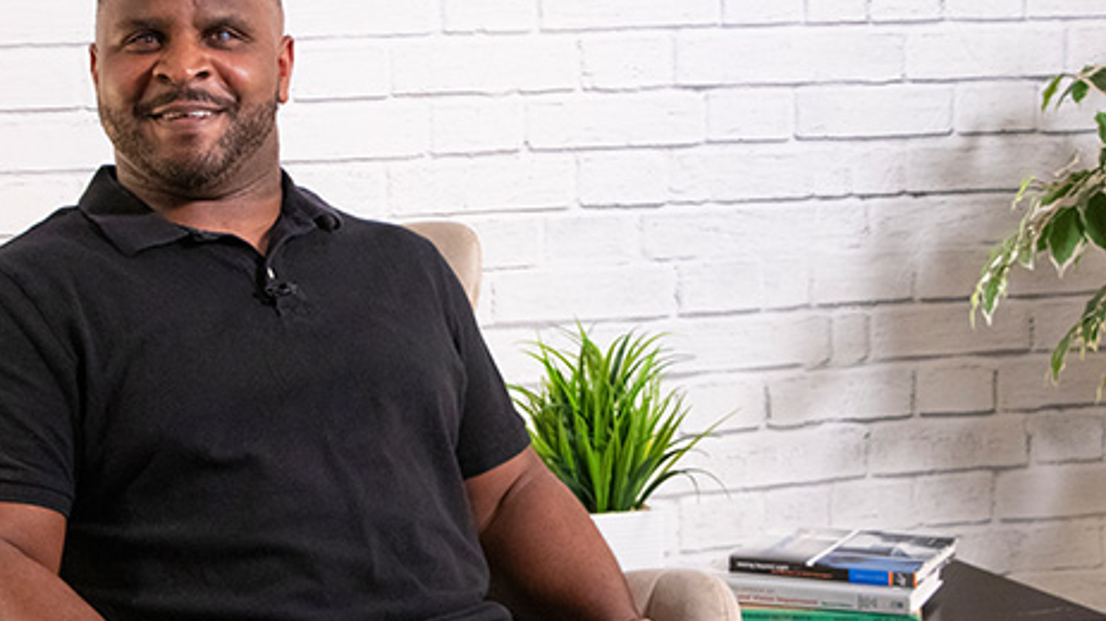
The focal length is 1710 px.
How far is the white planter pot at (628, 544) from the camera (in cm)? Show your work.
Edge pixels: (599, 529), (675, 529)
True size ≈ 9.8 cm
Size in the image = 675 − 599 = 76 px
Depth = focal length × true size / size in the image = 1710 × 9.8 / 76 = 220.5 cm
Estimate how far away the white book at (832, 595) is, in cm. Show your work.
Edge pixels: (728, 584), (939, 586)
True size ≈ 27.2 cm
Size in the image = √((939 − 728)² + (586 − 584)²) = 211 px
Depth = focal length × true size / size in the image = 1710 × 27.2 / 211 = 220.4 cm
